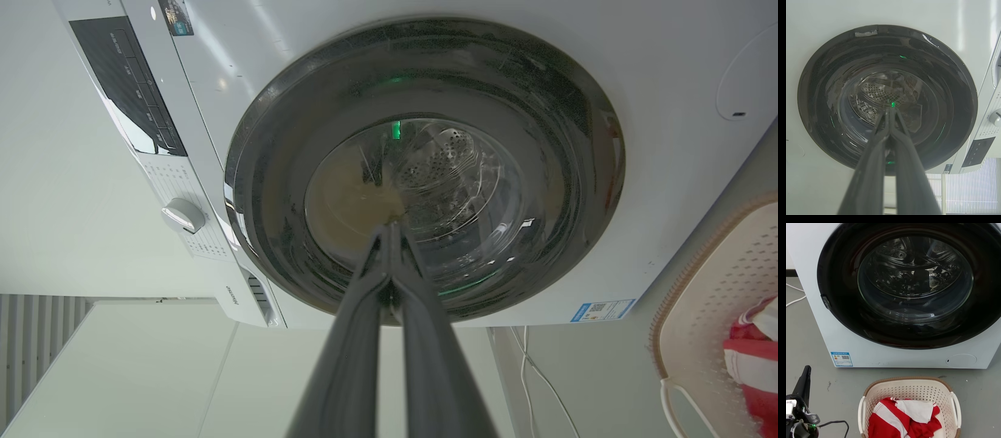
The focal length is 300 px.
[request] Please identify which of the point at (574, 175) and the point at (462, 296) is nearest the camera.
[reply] The point at (574, 175)
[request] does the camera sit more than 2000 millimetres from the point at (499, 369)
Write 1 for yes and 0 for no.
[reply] 0
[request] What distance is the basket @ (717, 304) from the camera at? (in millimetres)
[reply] About 363 millimetres
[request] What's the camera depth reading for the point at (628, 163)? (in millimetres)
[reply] About 379 millimetres
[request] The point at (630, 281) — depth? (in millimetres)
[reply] About 519 millimetres
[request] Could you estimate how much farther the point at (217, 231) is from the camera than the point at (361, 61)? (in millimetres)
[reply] About 189 millimetres
